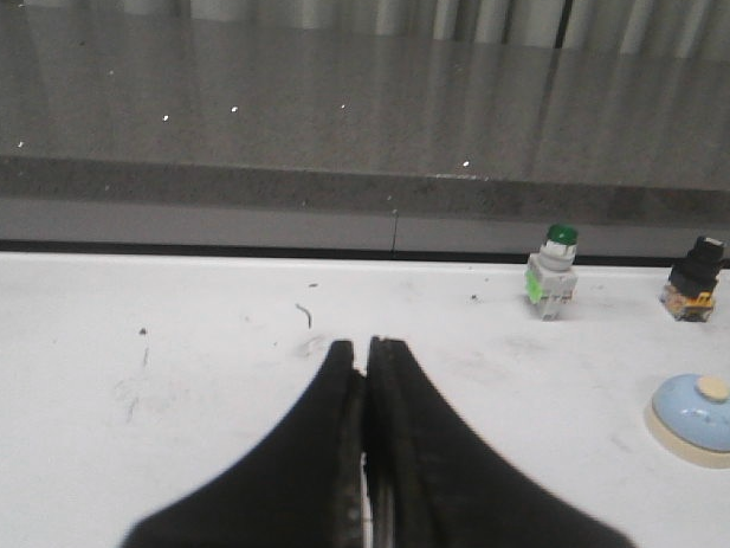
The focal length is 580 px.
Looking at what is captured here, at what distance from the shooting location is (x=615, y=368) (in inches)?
18.13

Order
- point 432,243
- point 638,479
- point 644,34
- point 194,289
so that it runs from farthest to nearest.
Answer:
point 644,34 → point 432,243 → point 194,289 → point 638,479

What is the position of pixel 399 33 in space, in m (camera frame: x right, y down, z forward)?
(0.064, -0.451, 1.076)

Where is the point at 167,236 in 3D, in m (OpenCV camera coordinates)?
(-0.182, -0.035, 0.537)

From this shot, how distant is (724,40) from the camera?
1155mm

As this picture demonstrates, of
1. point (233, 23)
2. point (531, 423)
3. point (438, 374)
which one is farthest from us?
point (233, 23)

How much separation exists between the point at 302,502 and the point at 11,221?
547 mm

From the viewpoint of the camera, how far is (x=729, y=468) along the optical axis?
0.385 metres

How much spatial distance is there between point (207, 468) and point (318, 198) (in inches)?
10.02

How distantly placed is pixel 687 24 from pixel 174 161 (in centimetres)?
106.5

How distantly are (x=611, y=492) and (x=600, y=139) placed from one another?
41.5 cm

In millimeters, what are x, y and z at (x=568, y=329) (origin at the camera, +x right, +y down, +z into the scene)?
(174, 47, 499)

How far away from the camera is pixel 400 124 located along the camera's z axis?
0.628 meters

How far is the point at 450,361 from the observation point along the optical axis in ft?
1.484

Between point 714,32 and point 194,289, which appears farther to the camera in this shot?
point 714,32

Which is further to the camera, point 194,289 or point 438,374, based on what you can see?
point 194,289

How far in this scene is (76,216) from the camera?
51.6 centimetres

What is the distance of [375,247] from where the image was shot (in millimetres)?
564

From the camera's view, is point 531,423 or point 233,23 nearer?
point 531,423

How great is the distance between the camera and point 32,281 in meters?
0.492

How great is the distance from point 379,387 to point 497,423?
322 mm

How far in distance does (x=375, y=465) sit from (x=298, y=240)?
0.461m

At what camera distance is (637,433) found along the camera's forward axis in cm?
40.4
